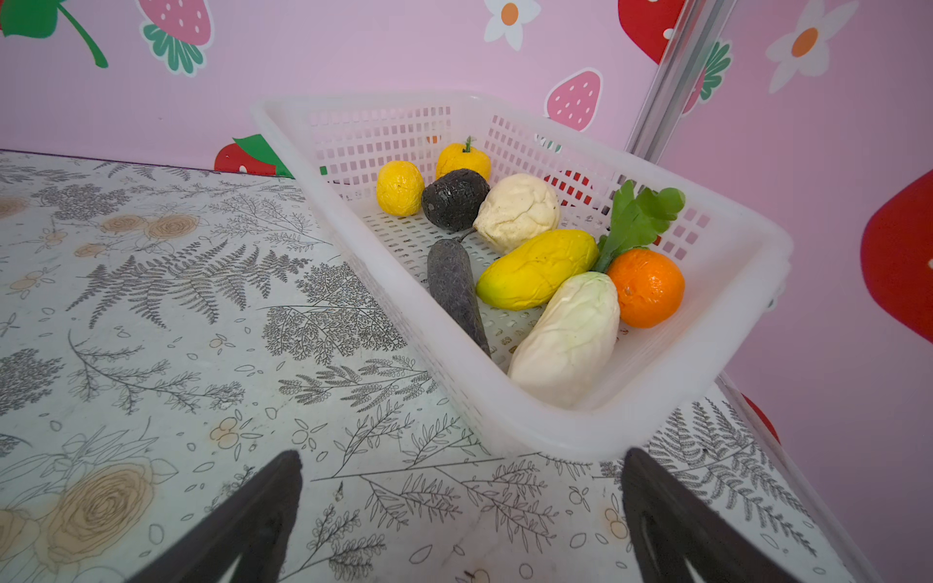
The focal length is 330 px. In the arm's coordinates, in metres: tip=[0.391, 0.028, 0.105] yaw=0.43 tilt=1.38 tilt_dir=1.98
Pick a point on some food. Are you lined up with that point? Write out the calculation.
Food: at (537, 270)
Spot straight below the gripper: (433, 570)
Offset right in the picture ≈ 0.065 m
Offset up in the picture ≈ 0.156 m
Picture right, in the arm's axes = (cos(yaw), sin(yaw)) = (cos(0.43), sin(0.43)) = (0.909, 0.417)
Picture up, in the arm's axes = (-sin(yaw), cos(yaw)) = (-0.417, 0.909)
Move = offset right × picture right + offset up × picture up = 0.065 × (0.909, 0.417) + 0.156 × (-0.417, 0.909) = (-0.006, 0.169) m
New position = tip + move = (0.391, 0.028) + (-0.006, 0.169) = (0.385, 0.197) m
Length of the move = √((-0.006)² + 0.169²) = 0.169 m
Lined up (within 0.02 m)? 0.169 ≥ 0.02, so no
